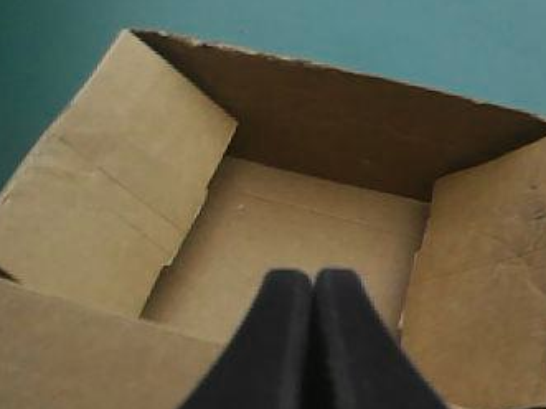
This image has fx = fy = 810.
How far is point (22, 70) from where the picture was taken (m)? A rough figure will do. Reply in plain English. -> The estimated depth of point (22, 70) from the camera is 0.63 metres.
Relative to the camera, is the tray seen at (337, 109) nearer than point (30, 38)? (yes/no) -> Yes.
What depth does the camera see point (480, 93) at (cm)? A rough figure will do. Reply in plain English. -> Relative to the camera, point (480, 93) sits at a depth of 62 centimetres.
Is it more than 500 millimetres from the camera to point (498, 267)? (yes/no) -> No.
